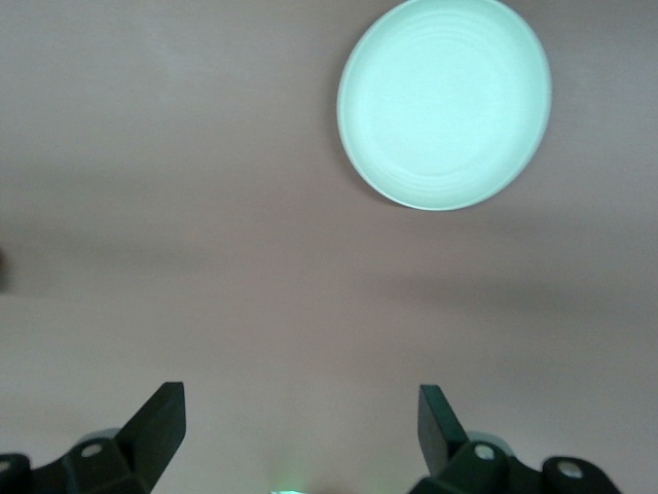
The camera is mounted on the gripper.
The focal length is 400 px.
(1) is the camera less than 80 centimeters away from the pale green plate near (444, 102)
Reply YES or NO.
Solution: YES
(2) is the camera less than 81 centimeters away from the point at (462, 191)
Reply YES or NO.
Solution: YES
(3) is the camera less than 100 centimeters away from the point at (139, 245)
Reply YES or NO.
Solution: YES
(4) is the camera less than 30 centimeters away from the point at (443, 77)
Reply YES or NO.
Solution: NO
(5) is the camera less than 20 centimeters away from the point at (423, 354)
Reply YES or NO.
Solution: NO
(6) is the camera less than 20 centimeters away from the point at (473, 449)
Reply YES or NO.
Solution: YES
